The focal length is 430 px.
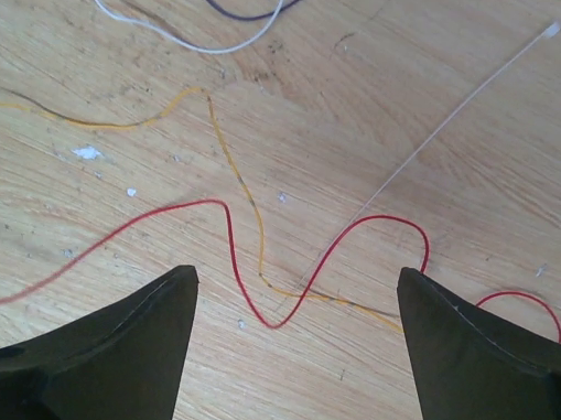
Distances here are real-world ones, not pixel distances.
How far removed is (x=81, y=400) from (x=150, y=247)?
20.2cm

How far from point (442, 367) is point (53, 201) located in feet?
0.83

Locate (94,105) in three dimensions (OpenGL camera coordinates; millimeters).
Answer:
(-113, 63, -271)

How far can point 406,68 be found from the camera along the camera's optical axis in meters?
0.27

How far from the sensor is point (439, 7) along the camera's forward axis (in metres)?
0.26

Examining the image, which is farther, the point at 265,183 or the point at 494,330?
the point at 265,183

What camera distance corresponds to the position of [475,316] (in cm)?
9.4

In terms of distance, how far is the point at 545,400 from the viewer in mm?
54

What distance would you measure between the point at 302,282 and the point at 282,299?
0.02 m

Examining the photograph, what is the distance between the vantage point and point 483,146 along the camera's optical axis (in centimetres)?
26.6

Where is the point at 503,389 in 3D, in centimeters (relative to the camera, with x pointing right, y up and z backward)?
(3.6, -2.9, -6.7)

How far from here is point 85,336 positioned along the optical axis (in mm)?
87

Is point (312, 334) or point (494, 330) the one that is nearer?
point (494, 330)

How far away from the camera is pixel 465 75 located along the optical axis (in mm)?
264

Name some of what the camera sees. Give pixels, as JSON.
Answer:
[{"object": "wires", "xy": [174, 206]}]

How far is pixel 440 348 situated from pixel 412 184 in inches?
7.06

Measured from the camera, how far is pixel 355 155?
26.8 centimetres
